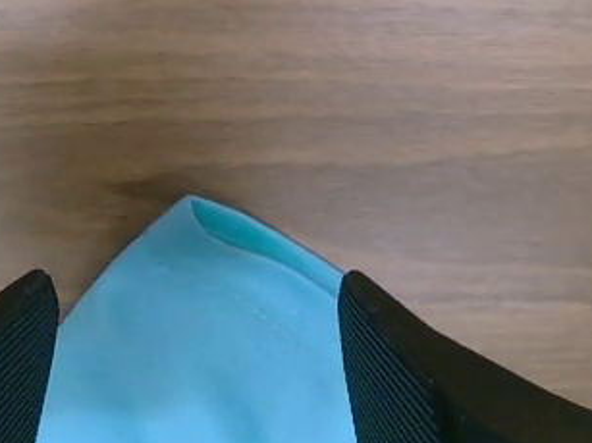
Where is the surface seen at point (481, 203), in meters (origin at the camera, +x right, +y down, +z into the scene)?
(0.048, -0.005, 0.203)

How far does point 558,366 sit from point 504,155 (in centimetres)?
6.8

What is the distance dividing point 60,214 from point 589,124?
13.7 centimetres

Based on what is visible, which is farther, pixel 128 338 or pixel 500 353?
pixel 500 353

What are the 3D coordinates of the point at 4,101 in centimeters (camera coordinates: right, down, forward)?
(-6.7, -2.8, 16.8)

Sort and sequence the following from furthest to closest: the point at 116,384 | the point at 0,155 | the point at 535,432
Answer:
1. the point at 116,384
2. the point at 0,155
3. the point at 535,432

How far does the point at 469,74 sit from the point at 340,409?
0.316 ft

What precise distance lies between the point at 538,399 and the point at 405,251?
11.6 cm

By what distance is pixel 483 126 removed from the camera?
0.643ft

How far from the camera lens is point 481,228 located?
0.205 meters

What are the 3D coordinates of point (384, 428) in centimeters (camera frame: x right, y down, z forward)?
(1.2, 2.9, 10.8)

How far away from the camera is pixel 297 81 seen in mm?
181

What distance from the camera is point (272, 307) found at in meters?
0.198

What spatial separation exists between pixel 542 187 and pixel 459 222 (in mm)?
24

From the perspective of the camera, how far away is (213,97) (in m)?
0.178

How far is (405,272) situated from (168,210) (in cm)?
6.6

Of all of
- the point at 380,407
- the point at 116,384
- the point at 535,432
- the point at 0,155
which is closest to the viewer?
the point at 535,432

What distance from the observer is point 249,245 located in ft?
0.624

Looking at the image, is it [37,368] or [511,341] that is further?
[511,341]

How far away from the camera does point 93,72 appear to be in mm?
170

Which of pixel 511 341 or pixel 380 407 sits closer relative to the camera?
pixel 380 407

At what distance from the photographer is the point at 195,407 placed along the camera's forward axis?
0.202 metres

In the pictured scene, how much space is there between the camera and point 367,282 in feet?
0.457
